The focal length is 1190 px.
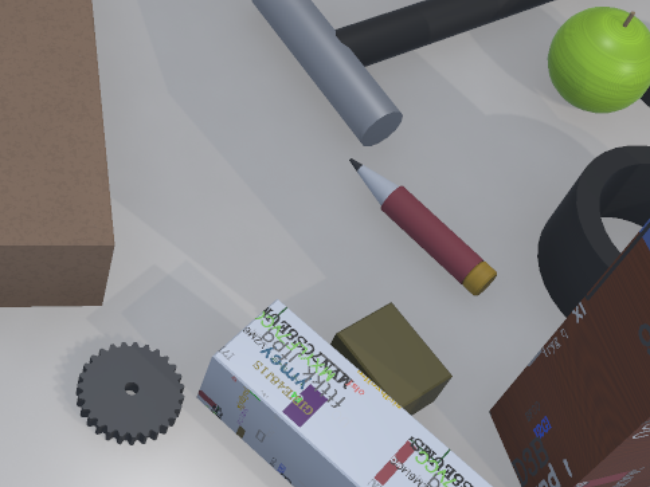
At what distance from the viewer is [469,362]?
57.9 cm

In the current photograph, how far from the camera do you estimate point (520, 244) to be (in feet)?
2.068

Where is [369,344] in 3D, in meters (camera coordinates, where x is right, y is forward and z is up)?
(0.020, 0.537, -0.046)

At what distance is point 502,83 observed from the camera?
0.696 metres

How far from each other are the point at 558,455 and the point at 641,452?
37mm

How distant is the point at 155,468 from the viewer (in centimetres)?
50.6

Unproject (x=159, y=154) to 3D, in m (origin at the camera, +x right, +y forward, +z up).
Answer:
(-0.084, 0.602, 0.045)

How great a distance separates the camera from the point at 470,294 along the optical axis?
60.3 cm

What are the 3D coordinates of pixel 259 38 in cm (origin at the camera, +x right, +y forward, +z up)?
(-3.7, 66.6, 11.5)

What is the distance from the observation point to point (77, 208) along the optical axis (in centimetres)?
50.8

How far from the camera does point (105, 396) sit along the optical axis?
51.0 centimetres

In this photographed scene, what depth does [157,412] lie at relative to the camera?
51.2 cm

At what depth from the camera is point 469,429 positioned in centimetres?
55.8
